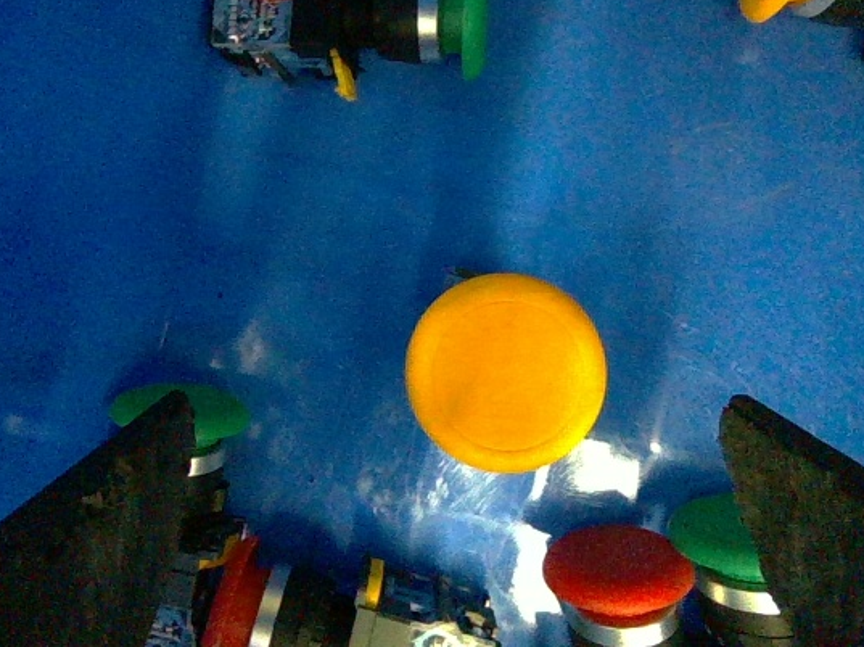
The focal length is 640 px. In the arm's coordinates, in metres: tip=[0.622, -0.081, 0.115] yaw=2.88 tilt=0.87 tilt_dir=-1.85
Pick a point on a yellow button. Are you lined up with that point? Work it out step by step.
Yellow button: at (504, 374)
Going straight down, the gripper lands at: (434, 415)
Gap right in the image ≈ 0.012 m
Gap up in the image ≈ 0.007 m
Image right, in the arm's axes = (cos(yaw), sin(yaw)) = (cos(2.88), sin(2.88)) = (-0.966, 0.259)
Image up, in the arm's axes = (-sin(yaw), cos(yaw)) = (-0.259, -0.966)
Move = gap right × image right + gap up × image up = 0.012 × (-0.966, 0.259) + 0.007 × (-0.259, -0.966) = (-0.013, -0.004) m
Target = tip + move = (0.622, -0.081) + (-0.013, -0.004) = (0.609, -0.085) m
Length of the move = √((-0.013)² + (-0.004)²) = 0.014 m
Lined up (within 0.02 m)? 0.014 < 0.02, so yes
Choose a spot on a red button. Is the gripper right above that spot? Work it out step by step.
Red button: at (620, 570)
Going straight down, the gripper lands at: (434, 415)
Gap right in the image ≈ 0.052 m
Gap up in the image ≈ -0.031 m
Image right, in the arm's axes = (cos(yaw), sin(yaw)) = (cos(2.88), sin(2.88)) = (-0.966, 0.259)
Image up, in the arm's axes = (-sin(yaw), cos(yaw)) = (-0.259, -0.966)
Move = gap right × image right + gap up × image up = 0.052 × (-0.966, 0.259) + (-0.031) × (-0.259, -0.966) = (-0.042, 0.043) m
Target = tip + move = (0.622, -0.081) + (-0.042, 0.043) = (0.580, -0.038) m
Length of the move = √((-0.042)² + 0.043²) = 0.060 m
Lined up (within 0.02 m)? 0.060 ≥ 0.02, so no
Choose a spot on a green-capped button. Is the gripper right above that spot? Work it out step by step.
Green-capped button: at (359, 5)
Going straight down, the gripper lands at: (434, 415)
Gap right in the image ≈ -0.017 m
Gap up in the image ≈ 0.103 m
Image right, in the arm's axes = (cos(yaw), sin(yaw)) = (cos(2.88), sin(2.88)) = (-0.966, 0.259)
Image up, in the arm's axes = (-sin(yaw), cos(yaw)) = (-0.259, -0.966)
Move = gap right × image right + gap up × image up = -0.017 × (-0.966, 0.259) + 0.103 × (-0.259, -0.966) = (-0.010, -0.104) m
Target = tip + move = (0.622, -0.081) + (-0.010, -0.104) = (0.612, -0.185) m
Length of the move = √((-0.010)² + (-0.104)²) = 0.104 m
Lined up (within 0.02 m)? 0.104 ≥ 0.02, so no
